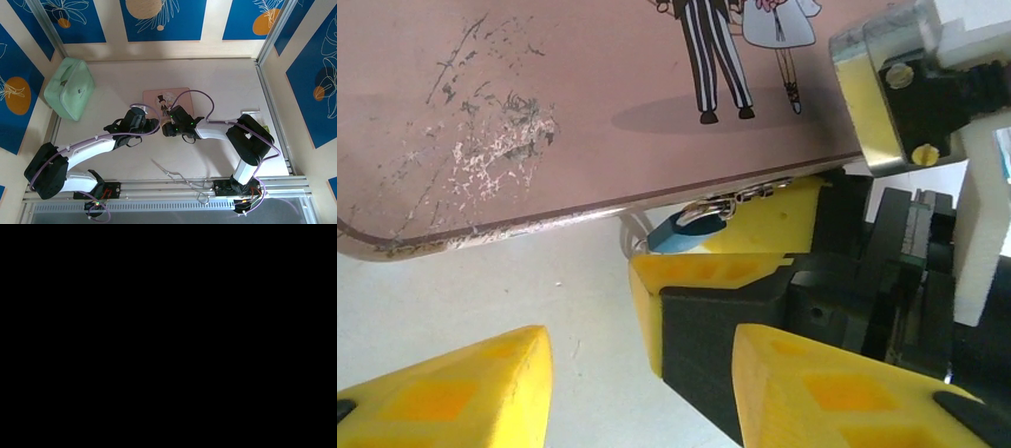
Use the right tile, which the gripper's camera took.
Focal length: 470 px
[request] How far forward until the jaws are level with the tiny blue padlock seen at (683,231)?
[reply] around 8.1 cm
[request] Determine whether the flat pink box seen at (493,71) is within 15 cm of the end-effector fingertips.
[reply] yes
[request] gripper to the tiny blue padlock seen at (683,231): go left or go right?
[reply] right
